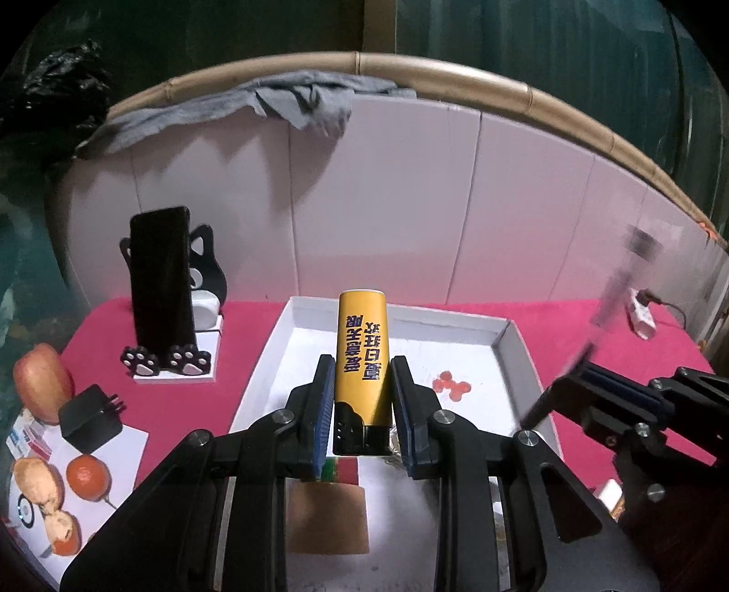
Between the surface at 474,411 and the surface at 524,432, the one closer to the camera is the surface at 524,432.
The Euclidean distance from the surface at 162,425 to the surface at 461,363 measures 314 mm.
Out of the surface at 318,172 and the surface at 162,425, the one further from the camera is the surface at 318,172.
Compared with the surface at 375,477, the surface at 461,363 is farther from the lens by 100 mm.
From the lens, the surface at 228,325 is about 311 mm away.
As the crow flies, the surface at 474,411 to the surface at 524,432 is 196 mm.
